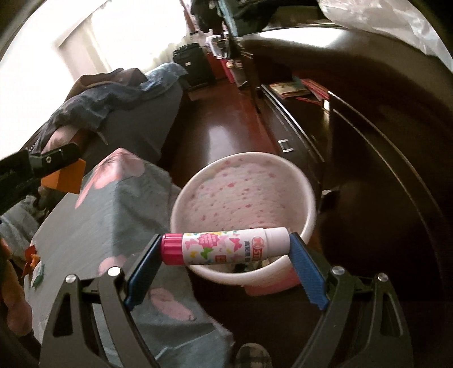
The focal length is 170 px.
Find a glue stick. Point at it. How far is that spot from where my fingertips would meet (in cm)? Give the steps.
Where the fingertips would meet: pixel (228, 236), depth ≈ 12.9 cm
Glue stick: pixel (249, 244), depth ≈ 10.4 cm
Ahead = object depth - fingertip depth = 10.4 - 12.9 = -2.5 cm
Right of the fingertips ≈ 1.3 cm
Down from the fingertips ≈ -0.1 cm
Total distance = √(ahead² + right² + down²) = √((-2.5)² + 1.3² + (-0.1)²) = 2.8 cm
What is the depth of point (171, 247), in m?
0.101
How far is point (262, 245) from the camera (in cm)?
10.3
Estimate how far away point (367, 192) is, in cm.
18.0
